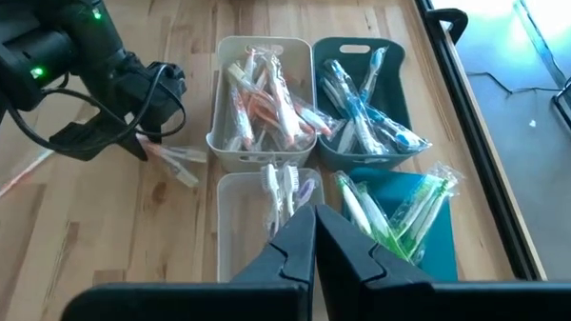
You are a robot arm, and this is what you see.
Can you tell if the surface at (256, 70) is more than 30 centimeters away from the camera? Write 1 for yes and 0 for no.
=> 1
